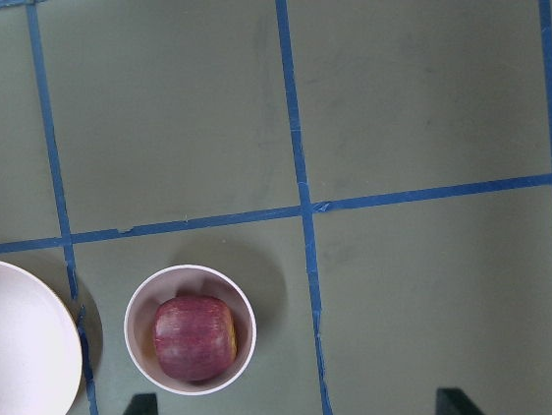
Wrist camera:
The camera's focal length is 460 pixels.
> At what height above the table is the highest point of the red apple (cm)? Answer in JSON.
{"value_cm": 6.1}
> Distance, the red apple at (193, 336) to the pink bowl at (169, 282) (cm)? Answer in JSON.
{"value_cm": 6.0}
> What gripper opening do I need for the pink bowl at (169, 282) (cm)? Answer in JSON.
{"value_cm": 12.0}
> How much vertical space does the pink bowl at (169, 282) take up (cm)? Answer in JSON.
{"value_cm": 5.3}
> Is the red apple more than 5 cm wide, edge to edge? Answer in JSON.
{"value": true}
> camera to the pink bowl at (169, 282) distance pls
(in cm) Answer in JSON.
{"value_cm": 43.4}
